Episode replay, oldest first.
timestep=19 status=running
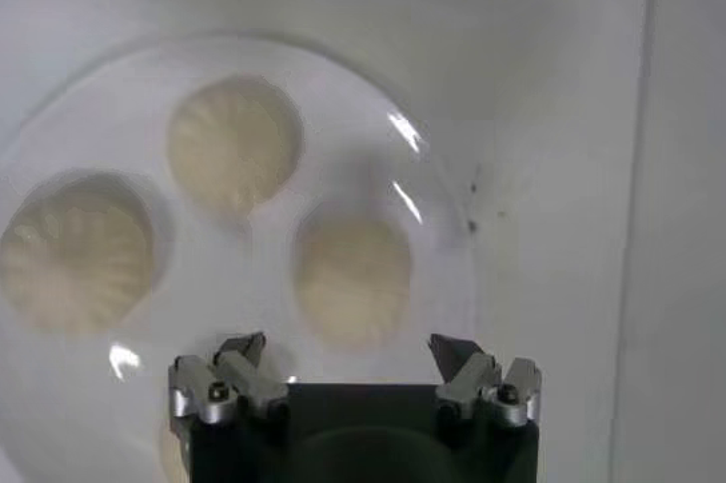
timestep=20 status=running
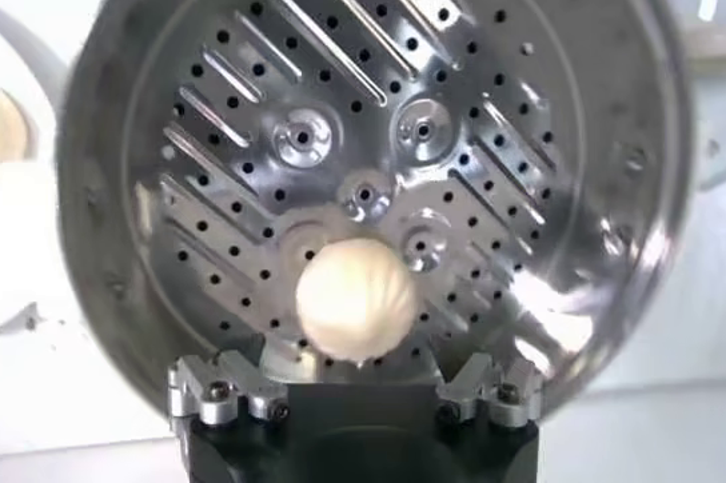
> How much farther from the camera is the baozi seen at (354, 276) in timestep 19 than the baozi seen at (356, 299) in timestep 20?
5.7 centimeters
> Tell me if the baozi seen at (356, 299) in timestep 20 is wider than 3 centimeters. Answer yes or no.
yes
